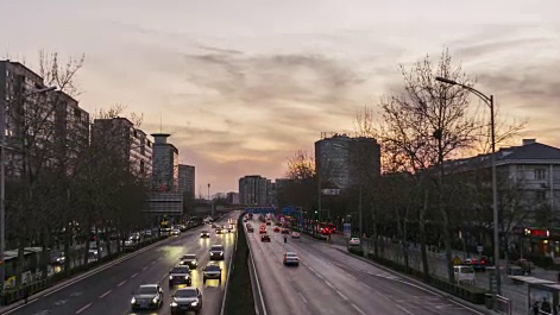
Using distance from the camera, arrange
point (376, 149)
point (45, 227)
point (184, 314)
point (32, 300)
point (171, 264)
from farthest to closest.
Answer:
point (376, 149) > point (171, 264) > point (45, 227) > point (32, 300) > point (184, 314)

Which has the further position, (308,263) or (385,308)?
(308,263)

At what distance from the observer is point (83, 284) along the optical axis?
4626cm

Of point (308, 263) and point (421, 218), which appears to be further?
point (308, 263)

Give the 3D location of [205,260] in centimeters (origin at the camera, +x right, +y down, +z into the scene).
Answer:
(-799, 1102, 6551)

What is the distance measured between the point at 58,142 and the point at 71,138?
17.9 feet

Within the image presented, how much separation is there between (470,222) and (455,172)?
16.0 meters

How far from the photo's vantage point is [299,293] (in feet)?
134

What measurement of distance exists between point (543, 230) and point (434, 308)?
3680 cm

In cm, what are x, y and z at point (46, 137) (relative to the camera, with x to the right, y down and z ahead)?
(-1824, -158, 4755)

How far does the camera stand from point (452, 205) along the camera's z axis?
48.5 metres

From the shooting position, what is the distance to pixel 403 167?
52456 mm

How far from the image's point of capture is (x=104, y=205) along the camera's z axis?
188ft

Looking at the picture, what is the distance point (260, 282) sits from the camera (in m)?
46.6

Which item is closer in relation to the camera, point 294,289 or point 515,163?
point 294,289

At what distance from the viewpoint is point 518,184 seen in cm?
6836

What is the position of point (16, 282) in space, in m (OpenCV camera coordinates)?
(-18.74, 8.87, 43.12)

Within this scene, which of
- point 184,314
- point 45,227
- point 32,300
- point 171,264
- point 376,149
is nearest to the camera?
point 184,314

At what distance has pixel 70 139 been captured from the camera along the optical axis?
2247 inches

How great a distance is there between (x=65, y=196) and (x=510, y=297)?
1406 inches

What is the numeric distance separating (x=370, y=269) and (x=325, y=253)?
1885 centimetres

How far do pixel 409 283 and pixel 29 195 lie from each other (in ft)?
96.8

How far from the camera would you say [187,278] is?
143 ft
